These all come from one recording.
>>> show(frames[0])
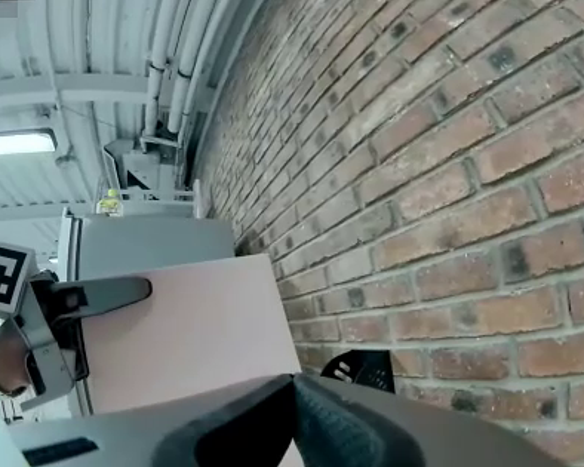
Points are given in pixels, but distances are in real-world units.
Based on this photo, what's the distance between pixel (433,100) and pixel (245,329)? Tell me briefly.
The 3D distance between pixel (433,100) and pixel (245,329) comes to 16.2 inches.

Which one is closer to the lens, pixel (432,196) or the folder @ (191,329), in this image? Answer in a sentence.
Between pixel (432,196) and the folder @ (191,329), the one more in the foreground is the folder @ (191,329).

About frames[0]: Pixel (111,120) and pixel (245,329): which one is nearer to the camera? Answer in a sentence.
Between pixel (111,120) and pixel (245,329), the one more in the foreground is pixel (245,329).

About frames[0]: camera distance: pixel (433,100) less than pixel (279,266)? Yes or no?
Yes.

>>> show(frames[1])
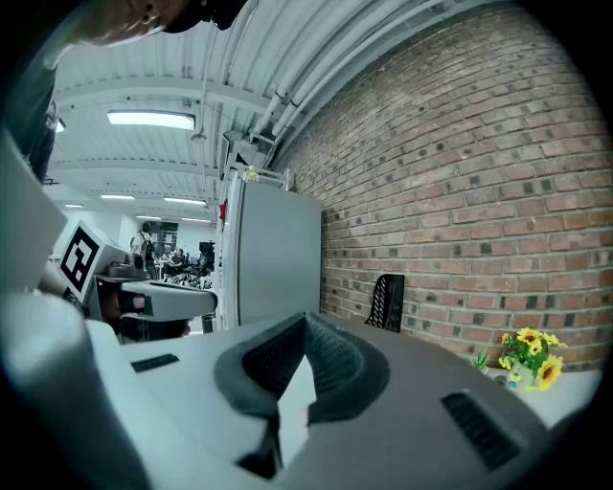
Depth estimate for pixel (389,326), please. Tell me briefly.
The distance between the lens and pixel (389,326) is 21.3 inches.

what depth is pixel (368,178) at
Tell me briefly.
Measured from the camera, pixel (368,178) is 27.7 inches away.

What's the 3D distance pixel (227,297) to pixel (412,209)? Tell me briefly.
The distance separating pixel (227,297) and pixel (412,209) is roughly 34.8 inches.

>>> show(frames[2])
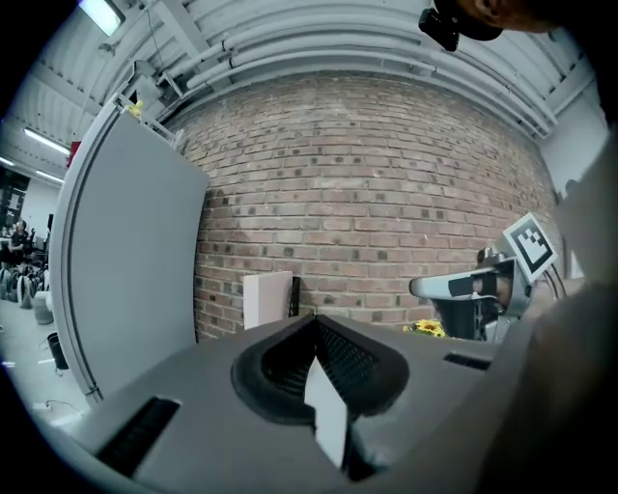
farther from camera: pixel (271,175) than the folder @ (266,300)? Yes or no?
Yes.

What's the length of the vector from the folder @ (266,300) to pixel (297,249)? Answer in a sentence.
The distance of the folder @ (266,300) from pixel (297,249) is about 10.4 inches.

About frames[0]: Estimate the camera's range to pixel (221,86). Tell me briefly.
Along the camera's viewing axis, pixel (221,86) is 51.9 inches out.

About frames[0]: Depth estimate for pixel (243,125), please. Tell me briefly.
Pixel (243,125) is at a depth of 36.1 inches.

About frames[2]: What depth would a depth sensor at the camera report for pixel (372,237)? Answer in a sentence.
Seen from the camera, pixel (372,237) lies at a depth of 21.0 inches.

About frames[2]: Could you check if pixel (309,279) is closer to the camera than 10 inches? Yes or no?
No.

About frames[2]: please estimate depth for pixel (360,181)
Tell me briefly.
Pixel (360,181) sits 22.3 inches from the camera.

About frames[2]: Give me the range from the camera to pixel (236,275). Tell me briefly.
The camera is separated from pixel (236,275) by 23.3 inches.

